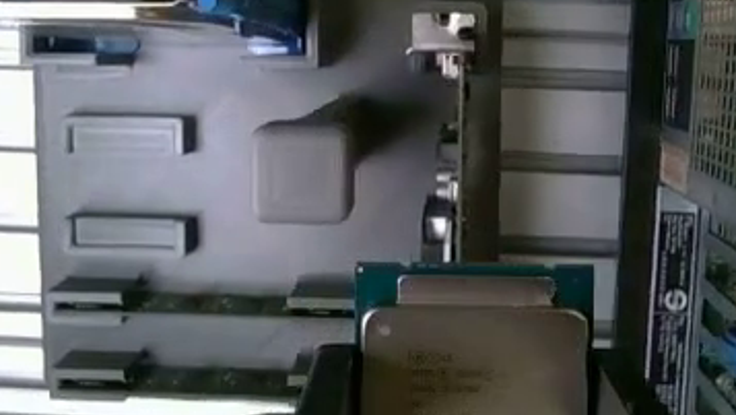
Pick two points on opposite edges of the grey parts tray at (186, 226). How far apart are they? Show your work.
True size ≈ 21.5 cm
Edges: (37, 182), (497, 176)
Size in the image = sqrt((497 - 37)^2 + (182 - 176)^2) = 460 px
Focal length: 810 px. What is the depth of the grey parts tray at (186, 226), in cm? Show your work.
Depth = focal length * true size / size in the image = 810 * 21.5 / 460 = 37.9 cm
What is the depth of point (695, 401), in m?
0.36
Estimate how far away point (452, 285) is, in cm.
14.5
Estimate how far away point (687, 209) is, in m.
0.36
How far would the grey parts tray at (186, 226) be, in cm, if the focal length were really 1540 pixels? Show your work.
Depth = focal length * true size / size in the image = 1540 * 21.5 / 460 = 72.0 cm
